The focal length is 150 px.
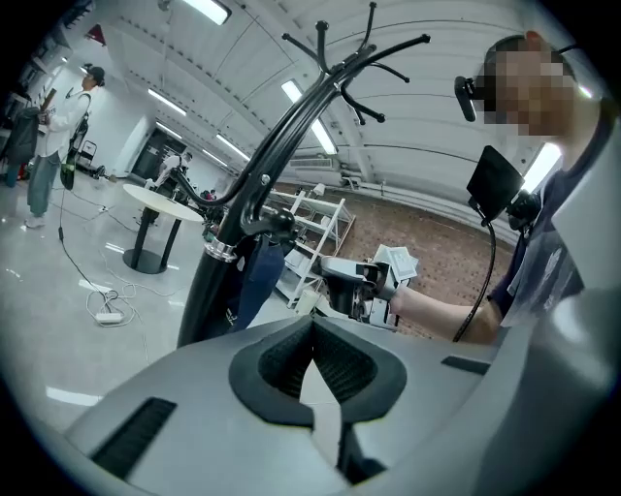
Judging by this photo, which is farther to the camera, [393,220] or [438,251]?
[393,220]

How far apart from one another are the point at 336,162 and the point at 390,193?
1.187 m

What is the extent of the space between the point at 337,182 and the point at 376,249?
1.672m

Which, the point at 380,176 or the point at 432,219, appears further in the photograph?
the point at 380,176

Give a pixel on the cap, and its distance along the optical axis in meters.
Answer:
(254, 281), 0.238 meters

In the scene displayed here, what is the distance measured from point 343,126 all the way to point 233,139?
3.680 meters

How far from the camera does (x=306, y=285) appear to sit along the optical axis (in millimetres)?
2461

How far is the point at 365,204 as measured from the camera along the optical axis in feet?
9.121

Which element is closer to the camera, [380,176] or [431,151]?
[431,151]

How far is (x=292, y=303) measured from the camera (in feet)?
7.619

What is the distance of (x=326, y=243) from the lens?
2.941 metres

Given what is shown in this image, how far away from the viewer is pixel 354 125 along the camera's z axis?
65.59 inches

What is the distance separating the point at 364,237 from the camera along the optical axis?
2.609 meters

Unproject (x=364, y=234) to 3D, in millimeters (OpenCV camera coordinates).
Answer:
(1004, -200, 2622)

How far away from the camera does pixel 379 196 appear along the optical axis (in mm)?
2458

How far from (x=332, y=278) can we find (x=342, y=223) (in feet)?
9.002

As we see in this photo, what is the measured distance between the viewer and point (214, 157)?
4.342 meters

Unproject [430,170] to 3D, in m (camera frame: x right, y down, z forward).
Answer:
(1.824, -1.140, 1.715)

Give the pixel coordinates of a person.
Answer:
(49, 126)
